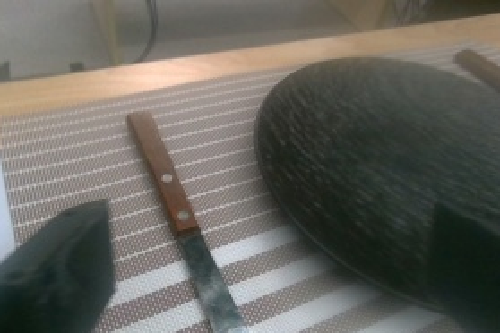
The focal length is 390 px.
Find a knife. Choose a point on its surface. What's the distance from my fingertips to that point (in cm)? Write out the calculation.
Where the fingertips would meet: at (263, 221), depth ≈ 11.2 cm
Knife: at (208, 276), depth ≈ 19.2 cm
Ahead = object depth - fingertip depth = 19.2 - 11.2 = 8.0 cm
Right of the fingertips ≈ -2.0 cm
Down from the fingertips ≈ 2.8 cm
Total distance = √(ahead² + right² + down²) = √(8.0² + (-2.0)² + 2.8²) = 8.7 cm
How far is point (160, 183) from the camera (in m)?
0.22
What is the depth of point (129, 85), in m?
0.31
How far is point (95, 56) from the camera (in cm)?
152.3
